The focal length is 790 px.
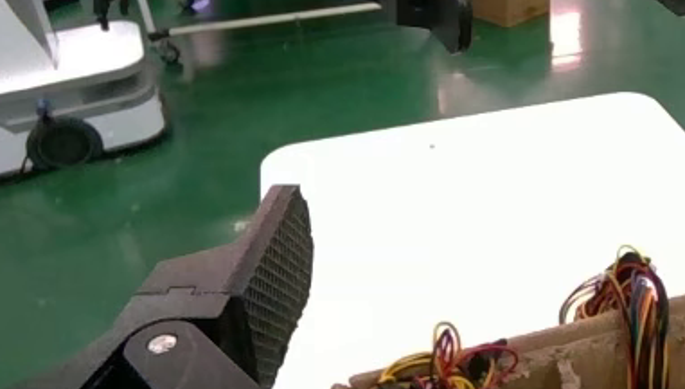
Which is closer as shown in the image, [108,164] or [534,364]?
[534,364]

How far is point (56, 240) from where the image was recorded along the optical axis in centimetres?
219.4

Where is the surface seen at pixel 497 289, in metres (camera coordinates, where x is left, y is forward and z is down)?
(-0.152, 0.763, 0.093)

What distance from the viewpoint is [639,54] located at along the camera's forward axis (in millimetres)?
2499

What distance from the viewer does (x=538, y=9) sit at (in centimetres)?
290.4

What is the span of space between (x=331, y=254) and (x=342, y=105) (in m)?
1.739

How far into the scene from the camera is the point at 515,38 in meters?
2.750

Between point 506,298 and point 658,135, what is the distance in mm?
347

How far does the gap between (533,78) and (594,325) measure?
2.212 m

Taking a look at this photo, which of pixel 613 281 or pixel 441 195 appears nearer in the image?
pixel 613 281

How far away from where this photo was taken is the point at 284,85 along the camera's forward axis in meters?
2.746

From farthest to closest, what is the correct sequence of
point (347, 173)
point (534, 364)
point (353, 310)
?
point (347, 173), point (353, 310), point (534, 364)

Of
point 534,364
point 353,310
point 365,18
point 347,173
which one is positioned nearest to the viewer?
point 534,364

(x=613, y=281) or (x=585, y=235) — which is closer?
(x=613, y=281)

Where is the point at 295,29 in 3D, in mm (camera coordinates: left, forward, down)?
(169, 3118, -639)

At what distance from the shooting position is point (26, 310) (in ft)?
6.520

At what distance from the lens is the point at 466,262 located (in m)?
0.808

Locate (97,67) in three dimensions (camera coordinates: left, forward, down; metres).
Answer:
(0.654, 2.326, -0.352)

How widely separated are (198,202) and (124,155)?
38.7cm

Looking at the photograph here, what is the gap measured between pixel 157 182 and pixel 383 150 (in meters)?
1.456

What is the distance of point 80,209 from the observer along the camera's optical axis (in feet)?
7.561

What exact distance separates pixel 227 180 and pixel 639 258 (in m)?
1.965

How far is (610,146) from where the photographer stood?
36.74 inches
